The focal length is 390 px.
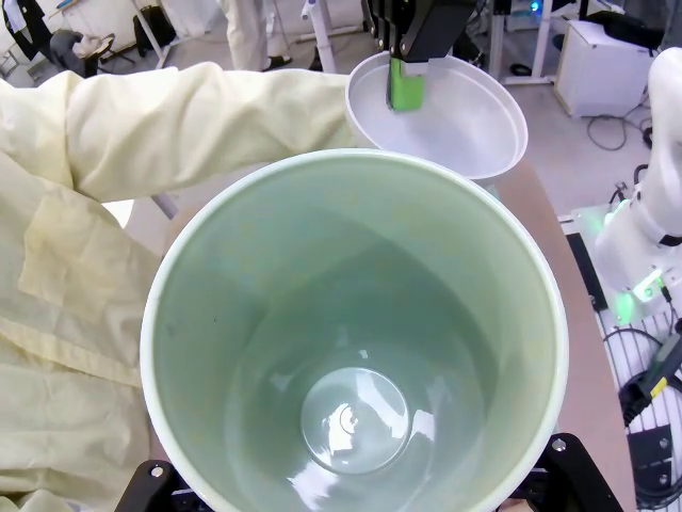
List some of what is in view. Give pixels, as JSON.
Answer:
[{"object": "tumbler", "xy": [353, 351]}]

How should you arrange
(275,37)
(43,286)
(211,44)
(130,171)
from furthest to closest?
(211,44) > (275,37) > (130,171) > (43,286)

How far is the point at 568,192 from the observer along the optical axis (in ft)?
5.15

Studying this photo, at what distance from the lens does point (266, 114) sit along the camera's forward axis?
35.7cm

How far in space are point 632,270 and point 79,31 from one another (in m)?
4.05

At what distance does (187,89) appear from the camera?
1.121 feet

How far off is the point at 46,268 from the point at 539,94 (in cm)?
238.1

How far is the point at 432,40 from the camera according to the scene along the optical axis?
19.1 cm

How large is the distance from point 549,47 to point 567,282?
2.55 m

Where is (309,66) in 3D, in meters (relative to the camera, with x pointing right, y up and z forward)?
(-0.193, 1.256, 2.261)

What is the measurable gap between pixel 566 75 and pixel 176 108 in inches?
82.87

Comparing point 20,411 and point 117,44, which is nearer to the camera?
point 20,411

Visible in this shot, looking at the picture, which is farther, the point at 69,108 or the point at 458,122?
the point at 69,108

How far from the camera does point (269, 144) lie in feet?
1.25

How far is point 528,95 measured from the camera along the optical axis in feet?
6.25

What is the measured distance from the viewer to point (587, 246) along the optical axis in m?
0.60

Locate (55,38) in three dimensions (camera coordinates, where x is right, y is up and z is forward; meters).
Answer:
(-2.202, 1.733, 2.029)

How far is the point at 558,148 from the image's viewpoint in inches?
66.84
